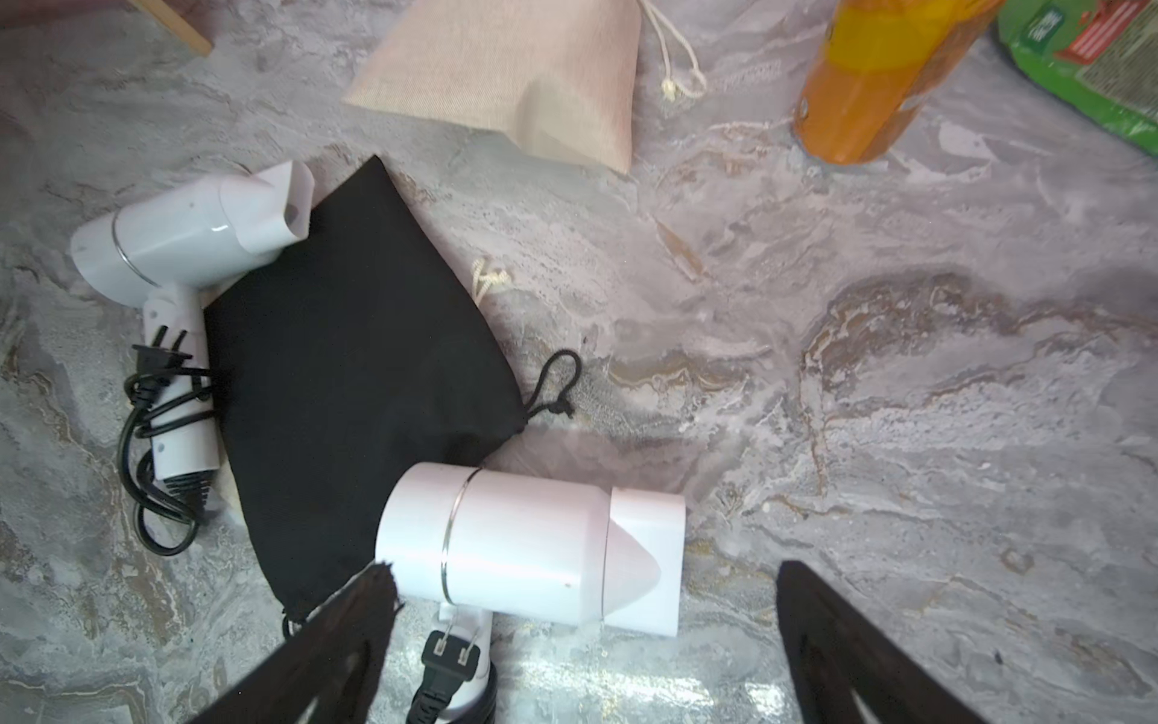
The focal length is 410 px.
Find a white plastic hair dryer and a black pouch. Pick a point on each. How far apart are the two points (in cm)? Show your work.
White plastic hair dryer: pixel (178, 242), depth ≈ 28.3 cm
Black pouch: pixel (363, 378), depth ≈ 28.3 cm
Offset in the image plane ≈ 15.7 cm
Depth offset = 28.3 − 28.3 = 0.0 cm
Distance = √(offset in the image plane² + depth offset²) = √(15.7² + 0.0²) = 15.7 cm
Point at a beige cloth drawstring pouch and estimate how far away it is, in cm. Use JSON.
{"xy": [525, 69], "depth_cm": 25.0}
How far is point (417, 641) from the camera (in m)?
0.262
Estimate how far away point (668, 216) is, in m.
0.286
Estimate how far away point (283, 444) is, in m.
0.286
